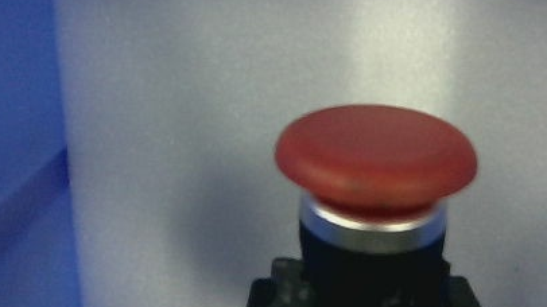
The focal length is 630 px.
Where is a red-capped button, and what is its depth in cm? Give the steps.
Location: (373, 163)
Opposite edges: (276, 162), (476, 162)
Size in pixels = 476 - 276 = 200 px
Real size: about 4.2 cm
Distance from the camera = focal length * real size / size in pixels = 630 * 4.2 / 200 = 13.2 cm
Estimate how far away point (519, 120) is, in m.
0.158
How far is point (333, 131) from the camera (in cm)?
13.7
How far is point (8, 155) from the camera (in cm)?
13.6
